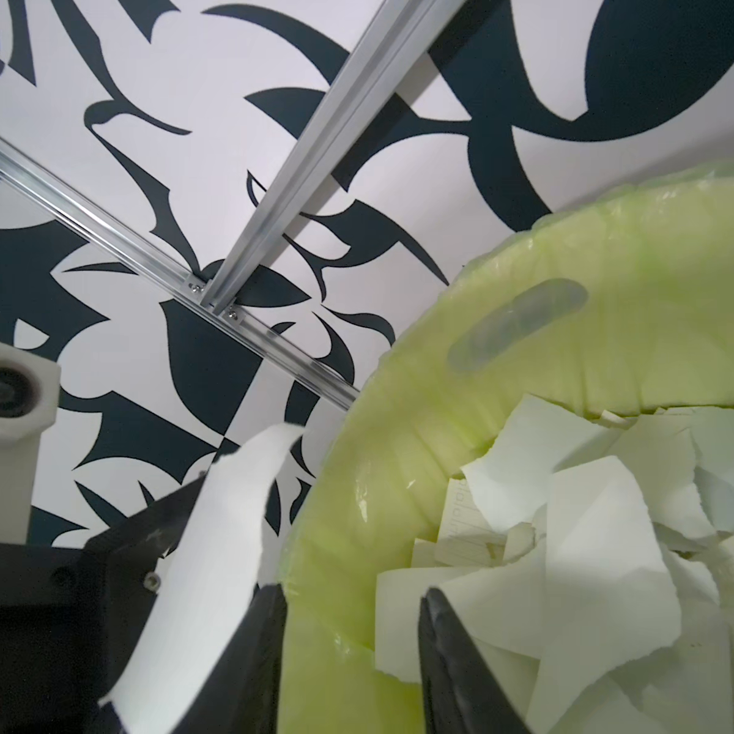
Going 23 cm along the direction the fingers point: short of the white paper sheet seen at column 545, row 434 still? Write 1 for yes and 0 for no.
0

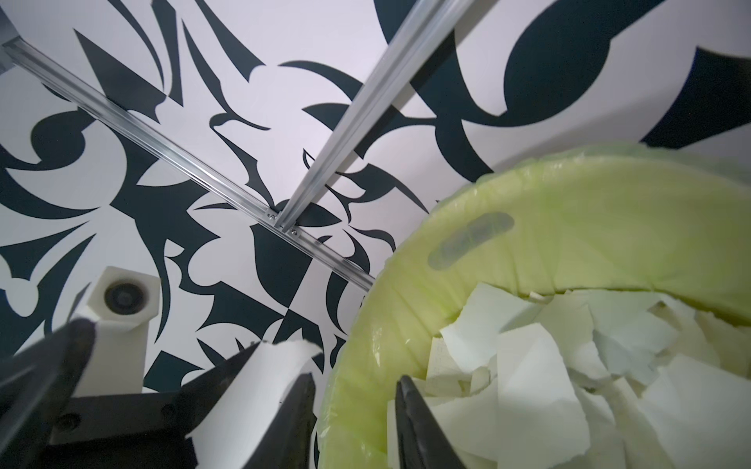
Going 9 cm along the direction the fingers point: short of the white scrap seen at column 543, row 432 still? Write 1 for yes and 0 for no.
0

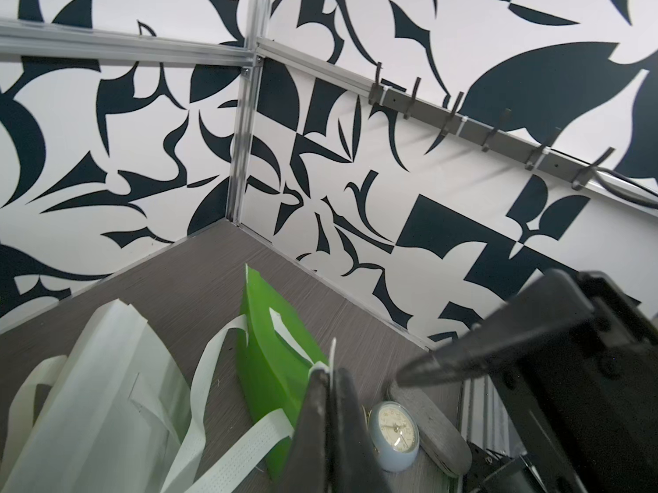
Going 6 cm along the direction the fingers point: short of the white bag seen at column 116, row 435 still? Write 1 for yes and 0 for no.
1

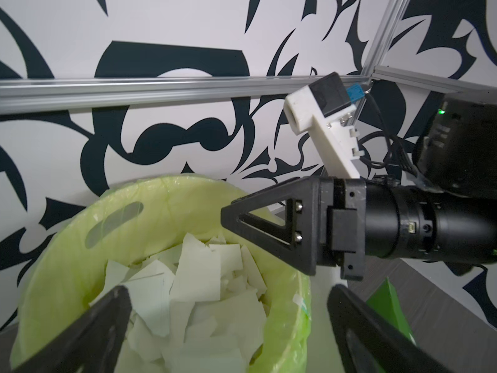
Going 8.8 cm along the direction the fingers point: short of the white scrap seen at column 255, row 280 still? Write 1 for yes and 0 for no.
1

